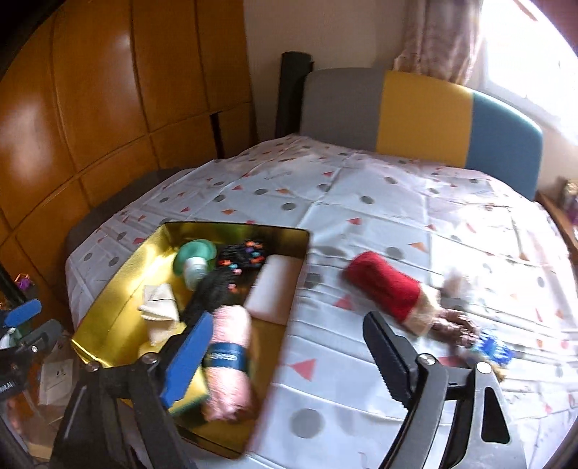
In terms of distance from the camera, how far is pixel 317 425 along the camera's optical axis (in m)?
0.161

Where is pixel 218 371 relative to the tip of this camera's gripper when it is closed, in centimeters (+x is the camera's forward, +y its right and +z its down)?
(4.1, -6.2, 7.0)

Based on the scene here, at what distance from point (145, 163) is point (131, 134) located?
16.5 cm

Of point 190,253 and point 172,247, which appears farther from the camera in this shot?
point 172,247

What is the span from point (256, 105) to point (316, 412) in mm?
1585

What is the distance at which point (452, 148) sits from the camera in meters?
0.595

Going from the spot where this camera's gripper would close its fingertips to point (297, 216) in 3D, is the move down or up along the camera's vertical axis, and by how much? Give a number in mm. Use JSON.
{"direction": "up", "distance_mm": 101}

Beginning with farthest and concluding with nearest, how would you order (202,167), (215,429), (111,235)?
(202,167) > (111,235) > (215,429)

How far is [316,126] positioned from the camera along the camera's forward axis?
878 millimetres

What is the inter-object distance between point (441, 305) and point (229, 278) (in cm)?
28.8

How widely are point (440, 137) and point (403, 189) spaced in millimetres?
419

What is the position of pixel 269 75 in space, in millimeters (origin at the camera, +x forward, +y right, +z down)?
(1056, -112, -1099)

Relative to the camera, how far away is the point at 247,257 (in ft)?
0.972

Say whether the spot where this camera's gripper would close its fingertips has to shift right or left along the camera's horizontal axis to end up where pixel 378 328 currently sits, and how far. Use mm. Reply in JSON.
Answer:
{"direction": "right", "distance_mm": 41}

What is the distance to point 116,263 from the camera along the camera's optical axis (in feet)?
1.181

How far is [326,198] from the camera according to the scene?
0.454 metres

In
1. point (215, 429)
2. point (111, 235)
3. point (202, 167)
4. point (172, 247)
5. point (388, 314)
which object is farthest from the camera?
point (202, 167)

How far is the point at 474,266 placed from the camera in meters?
0.290

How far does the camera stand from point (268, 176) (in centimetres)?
54.8

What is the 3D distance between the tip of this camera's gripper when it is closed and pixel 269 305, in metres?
0.121

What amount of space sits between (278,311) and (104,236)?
1.769ft

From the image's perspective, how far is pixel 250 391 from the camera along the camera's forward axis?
173 mm

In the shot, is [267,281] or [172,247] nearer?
[267,281]

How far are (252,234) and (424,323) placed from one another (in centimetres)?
26.2

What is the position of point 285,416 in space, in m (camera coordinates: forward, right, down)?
(0.170, -0.002, 0.158)

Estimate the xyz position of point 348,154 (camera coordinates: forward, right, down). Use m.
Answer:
(0.647, 0.196, -0.312)

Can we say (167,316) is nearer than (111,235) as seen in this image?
Yes
